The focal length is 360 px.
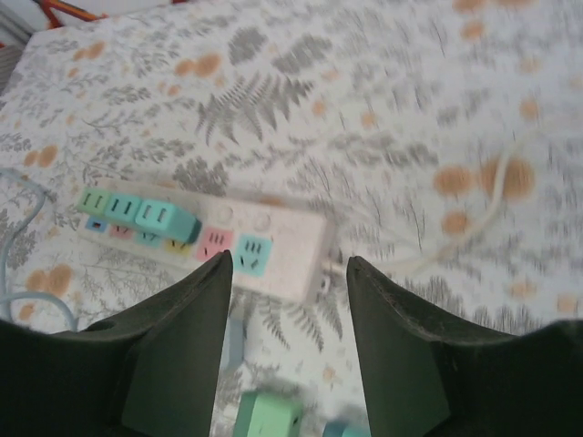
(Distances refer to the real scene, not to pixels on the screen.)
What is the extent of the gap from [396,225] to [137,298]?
11.19 inches

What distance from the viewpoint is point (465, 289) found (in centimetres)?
27.5

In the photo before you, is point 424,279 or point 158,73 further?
point 158,73

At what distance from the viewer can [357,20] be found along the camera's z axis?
1.352 ft

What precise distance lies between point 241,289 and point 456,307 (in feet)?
0.624

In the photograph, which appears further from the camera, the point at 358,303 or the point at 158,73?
the point at 158,73

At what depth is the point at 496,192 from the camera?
0.943 ft

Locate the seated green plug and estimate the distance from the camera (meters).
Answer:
[94,200], 0.355 meters

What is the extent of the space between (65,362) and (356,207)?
301 millimetres

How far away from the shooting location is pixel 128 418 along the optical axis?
63mm

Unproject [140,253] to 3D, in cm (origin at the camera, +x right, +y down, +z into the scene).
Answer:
(-15.8, 3.8, 37.0)

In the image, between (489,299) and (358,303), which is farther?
(489,299)

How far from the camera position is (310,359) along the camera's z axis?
11.84 inches

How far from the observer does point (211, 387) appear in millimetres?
113

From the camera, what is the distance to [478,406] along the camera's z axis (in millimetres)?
50

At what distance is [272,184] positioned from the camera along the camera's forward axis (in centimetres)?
37.6

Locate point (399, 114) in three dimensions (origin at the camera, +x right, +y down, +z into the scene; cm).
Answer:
(10.4, -10.1, 35.0)

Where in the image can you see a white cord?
[492, 209]

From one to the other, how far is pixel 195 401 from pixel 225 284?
0.044 m
